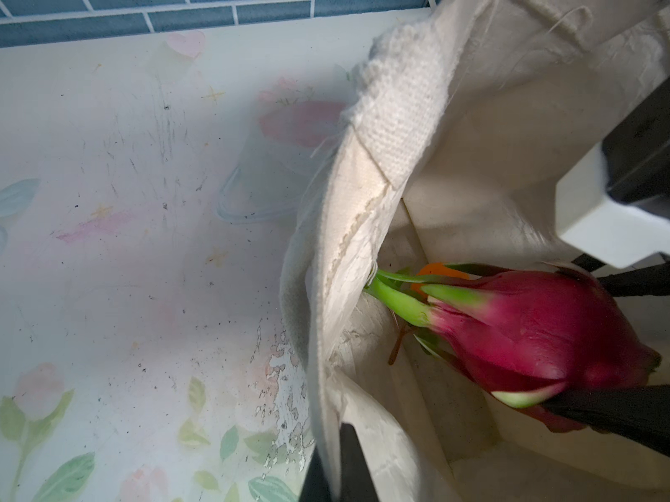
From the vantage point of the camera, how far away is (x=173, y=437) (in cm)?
25.6

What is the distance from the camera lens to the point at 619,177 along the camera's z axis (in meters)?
0.08

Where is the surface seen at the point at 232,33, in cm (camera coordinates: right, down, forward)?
(-15.0, -29.6, 43.2)

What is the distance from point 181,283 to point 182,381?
94 mm

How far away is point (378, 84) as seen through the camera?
0.08 metres

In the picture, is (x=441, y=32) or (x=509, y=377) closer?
(x=441, y=32)

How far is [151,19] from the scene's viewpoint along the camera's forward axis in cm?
43.2

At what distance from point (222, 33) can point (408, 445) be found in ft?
1.72

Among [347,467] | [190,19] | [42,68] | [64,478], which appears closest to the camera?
[347,467]

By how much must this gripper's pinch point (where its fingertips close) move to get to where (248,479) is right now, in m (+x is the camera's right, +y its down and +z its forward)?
(-0.080, 0.142, 0.160)

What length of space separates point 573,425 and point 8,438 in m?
0.43

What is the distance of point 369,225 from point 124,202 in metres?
0.34

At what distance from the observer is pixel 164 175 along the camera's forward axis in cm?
34.2

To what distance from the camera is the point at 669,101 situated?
7.8cm

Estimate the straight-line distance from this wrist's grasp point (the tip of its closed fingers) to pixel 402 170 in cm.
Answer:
8.4

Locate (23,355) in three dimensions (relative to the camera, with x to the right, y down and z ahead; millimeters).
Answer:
(-293, 92, 263)

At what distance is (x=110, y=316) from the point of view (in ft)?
0.93

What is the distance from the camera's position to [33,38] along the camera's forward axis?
40.5cm

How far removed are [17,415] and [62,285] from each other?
0.370ft

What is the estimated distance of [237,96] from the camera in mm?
395

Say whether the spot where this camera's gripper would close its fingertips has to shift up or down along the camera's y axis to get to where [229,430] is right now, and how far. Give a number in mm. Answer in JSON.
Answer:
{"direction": "down", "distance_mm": 105}

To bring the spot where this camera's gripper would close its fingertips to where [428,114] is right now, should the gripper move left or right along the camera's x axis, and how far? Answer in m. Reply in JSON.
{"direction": "right", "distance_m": 0.029}

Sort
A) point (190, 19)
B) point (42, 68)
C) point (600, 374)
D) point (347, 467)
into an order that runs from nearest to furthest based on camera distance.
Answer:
point (347, 467), point (600, 374), point (42, 68), point (190, 19)

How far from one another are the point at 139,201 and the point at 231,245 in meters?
0.12

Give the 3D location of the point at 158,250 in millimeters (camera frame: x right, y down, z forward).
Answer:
(-193, 1, 312)

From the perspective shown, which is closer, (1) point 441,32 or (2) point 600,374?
(1) point 441,32
